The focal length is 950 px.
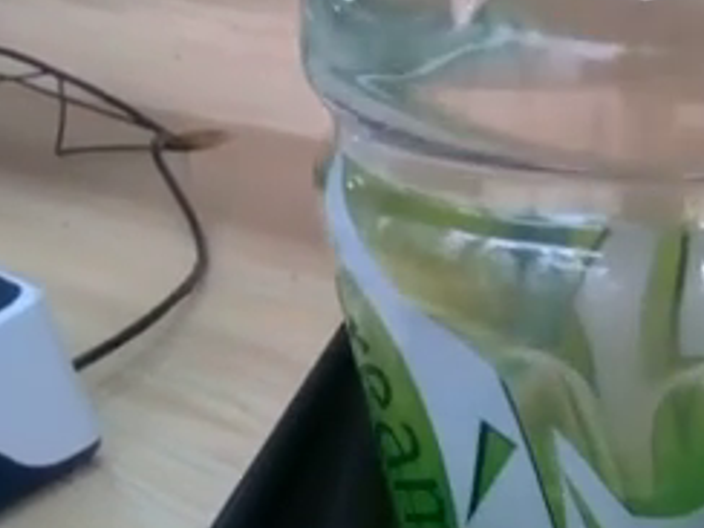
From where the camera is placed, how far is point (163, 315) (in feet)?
1.451

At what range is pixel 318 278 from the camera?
467mm

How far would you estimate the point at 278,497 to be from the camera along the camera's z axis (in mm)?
94

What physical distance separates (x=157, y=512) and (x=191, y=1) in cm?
45.1

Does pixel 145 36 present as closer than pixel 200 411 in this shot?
No

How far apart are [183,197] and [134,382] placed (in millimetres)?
196

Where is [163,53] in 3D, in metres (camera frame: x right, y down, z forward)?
(-0.129, -0.149, 0.738)

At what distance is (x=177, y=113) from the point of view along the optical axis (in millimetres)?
747

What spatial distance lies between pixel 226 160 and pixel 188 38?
0.116m

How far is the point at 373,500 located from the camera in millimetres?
97

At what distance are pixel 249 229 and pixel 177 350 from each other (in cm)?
12.3

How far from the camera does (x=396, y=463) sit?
9.5 cm

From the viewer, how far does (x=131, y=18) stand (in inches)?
29.33

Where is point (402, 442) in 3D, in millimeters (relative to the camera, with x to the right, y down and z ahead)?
(5, 18, 92)

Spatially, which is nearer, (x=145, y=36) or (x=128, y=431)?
(x=128, y=431)

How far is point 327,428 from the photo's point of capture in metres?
0.102

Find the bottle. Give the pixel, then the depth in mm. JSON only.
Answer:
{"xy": [653, 382], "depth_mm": 76}
